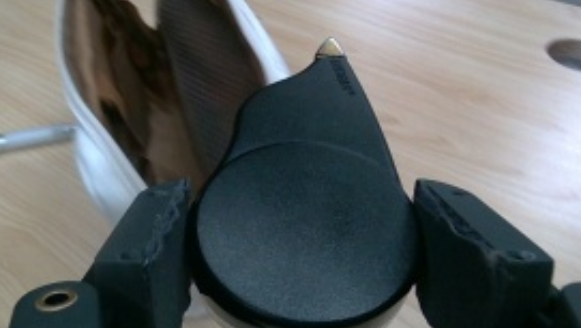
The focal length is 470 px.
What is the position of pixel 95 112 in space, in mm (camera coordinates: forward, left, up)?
(173, 74, 19)

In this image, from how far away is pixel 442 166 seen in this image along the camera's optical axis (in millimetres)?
302

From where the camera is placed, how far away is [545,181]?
0.968ft

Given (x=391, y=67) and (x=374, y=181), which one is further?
(x=391, y=67)

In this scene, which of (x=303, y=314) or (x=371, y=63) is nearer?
(x=303, y=314)

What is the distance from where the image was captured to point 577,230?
26.8cm

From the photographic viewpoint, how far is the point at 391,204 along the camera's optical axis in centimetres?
9.3

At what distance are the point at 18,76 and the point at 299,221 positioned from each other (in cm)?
36.2

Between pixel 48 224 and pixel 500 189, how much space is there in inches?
10.64

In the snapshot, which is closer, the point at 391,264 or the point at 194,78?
the point at 391,264

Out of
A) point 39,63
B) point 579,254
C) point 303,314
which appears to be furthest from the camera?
point 39,63

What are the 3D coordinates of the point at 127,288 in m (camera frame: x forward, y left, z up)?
(0.066, 0.024, -0.018)

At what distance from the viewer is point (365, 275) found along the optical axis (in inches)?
3.28

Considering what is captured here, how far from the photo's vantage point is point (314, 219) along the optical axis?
0.294ft

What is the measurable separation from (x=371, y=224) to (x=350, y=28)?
14.02 inches

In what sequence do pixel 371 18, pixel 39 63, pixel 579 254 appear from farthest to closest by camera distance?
1. pixel 371 18
2. pixel 39 63
3. pixel 579 254

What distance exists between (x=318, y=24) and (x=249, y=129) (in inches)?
13.29

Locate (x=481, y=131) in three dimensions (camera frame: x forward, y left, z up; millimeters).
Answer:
(326, -129, 22)

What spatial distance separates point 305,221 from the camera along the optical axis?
0.089 metres

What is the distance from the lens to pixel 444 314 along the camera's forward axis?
0.082m

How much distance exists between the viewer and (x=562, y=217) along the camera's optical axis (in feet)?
0.901

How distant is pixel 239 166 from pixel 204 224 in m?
0.015
